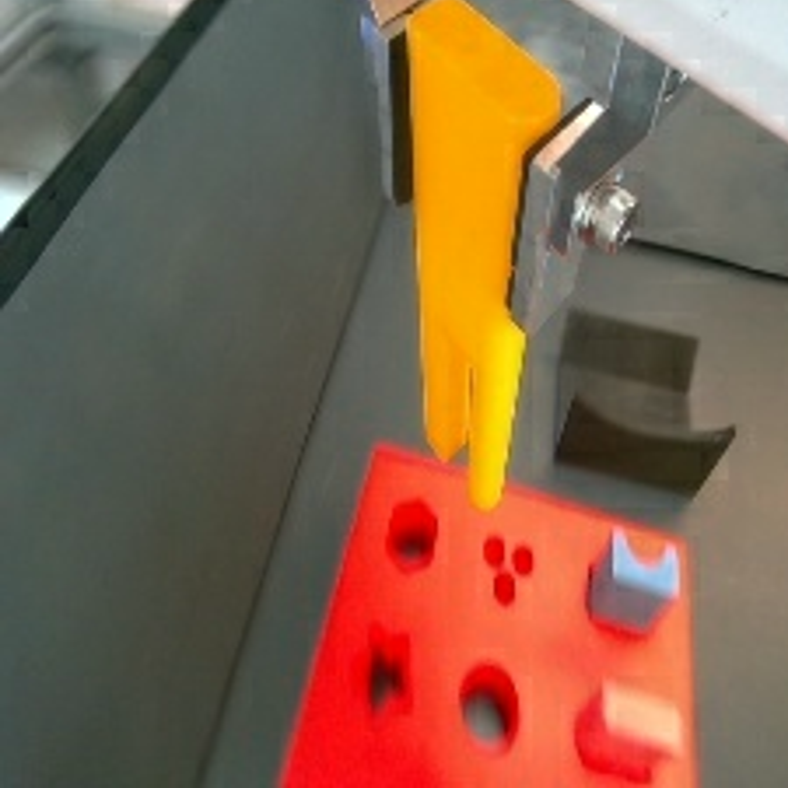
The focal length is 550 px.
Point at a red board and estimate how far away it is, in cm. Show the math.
Pixel: (439, 607)
Endpoints: (330, 618), (688, 618)
Apparent span = 688 - 330 = 358 px
Physical span ≈ 23.3 cm
Depth = focal length × physical span / apparent span = 550 × 23.3 / 358 = 35.8 cm
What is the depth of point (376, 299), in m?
0.545
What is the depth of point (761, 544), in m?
0.441
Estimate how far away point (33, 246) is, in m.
0.333
